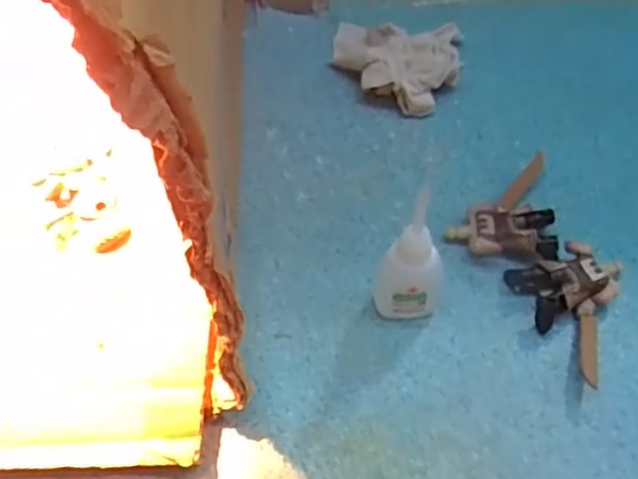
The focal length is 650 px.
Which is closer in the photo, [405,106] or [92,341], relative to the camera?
[92,341]

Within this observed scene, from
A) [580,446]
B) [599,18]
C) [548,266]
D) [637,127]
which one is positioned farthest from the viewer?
[599,18]

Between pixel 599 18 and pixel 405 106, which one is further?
pixel 599 18

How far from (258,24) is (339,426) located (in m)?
0.304

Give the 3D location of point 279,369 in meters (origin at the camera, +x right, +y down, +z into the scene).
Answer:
(-0.020, 0.066, 0.332)

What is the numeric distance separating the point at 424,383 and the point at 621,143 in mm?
211

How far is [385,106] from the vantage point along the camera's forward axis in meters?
0.434

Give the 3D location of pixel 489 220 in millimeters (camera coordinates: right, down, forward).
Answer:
(94, -11, 361)

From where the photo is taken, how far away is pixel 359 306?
0.353 metres

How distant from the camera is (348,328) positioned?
346 mm

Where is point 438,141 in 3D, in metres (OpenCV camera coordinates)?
(0.076, -0.063, 0.417)

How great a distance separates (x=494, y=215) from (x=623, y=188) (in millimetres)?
95

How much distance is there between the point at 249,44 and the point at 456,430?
0.991ft

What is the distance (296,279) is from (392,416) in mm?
92

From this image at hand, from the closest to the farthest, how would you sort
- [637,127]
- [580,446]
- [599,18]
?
1. [580,446]
2. [637,127]
3. [599,18]

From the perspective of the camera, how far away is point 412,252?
30.5 centimetres

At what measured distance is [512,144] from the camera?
0.414m

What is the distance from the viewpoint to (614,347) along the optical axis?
33.6 centimetres

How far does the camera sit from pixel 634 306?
0.348 m

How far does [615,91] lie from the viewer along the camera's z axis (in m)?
0.441

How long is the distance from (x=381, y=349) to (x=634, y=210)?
17.6 cm

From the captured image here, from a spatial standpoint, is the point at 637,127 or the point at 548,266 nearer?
the point at 548,266

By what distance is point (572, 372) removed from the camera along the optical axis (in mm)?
328
